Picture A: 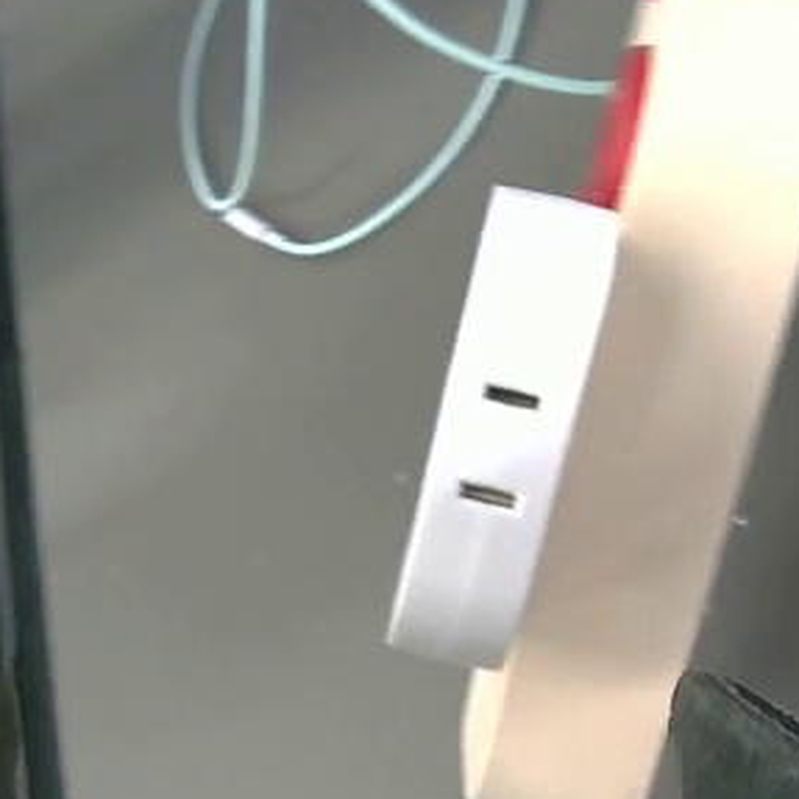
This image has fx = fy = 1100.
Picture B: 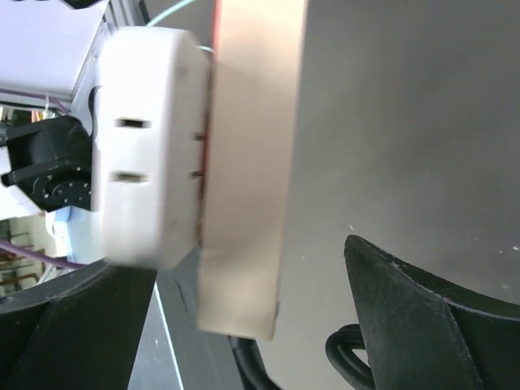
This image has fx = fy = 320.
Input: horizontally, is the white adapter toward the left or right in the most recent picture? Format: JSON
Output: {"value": "left"}
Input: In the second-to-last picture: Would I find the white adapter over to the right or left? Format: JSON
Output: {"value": "right"}
